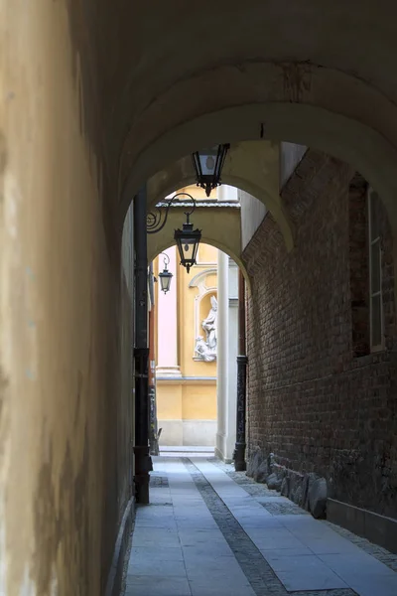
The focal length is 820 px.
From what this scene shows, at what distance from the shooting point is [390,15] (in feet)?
15.0

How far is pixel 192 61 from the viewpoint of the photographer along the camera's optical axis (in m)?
5.01

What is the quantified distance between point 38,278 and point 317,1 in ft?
11.9

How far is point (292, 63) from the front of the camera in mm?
5402

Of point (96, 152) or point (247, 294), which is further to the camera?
point (247, 294)

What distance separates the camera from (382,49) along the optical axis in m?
4.93

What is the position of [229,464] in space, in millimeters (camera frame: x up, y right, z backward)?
(-3766, 708, -18609)

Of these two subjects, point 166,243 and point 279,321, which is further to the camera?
point 166,243

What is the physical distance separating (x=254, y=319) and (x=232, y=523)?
7.13m

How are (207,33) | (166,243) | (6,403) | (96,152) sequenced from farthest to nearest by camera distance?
(166,243) > (207,33) > (96,152) > (6,403)

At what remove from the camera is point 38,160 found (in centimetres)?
136

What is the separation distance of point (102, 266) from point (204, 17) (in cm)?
182

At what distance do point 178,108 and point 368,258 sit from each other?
119 inches

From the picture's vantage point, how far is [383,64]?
5121mm

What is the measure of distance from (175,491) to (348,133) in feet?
23.6

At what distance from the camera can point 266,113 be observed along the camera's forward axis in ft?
20.1

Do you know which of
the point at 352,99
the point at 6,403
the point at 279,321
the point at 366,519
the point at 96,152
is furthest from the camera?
the point at 279,321

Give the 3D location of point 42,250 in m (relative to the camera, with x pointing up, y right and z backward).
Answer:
(0.08, -0.27, -1.41)

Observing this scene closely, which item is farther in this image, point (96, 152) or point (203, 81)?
point (203, 81)

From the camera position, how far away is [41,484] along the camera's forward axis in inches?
56.4

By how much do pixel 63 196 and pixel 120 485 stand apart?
4426 mm

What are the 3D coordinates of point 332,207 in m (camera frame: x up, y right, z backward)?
(0.97, 1.44, -8.80)

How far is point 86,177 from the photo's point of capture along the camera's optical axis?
2.45 metres
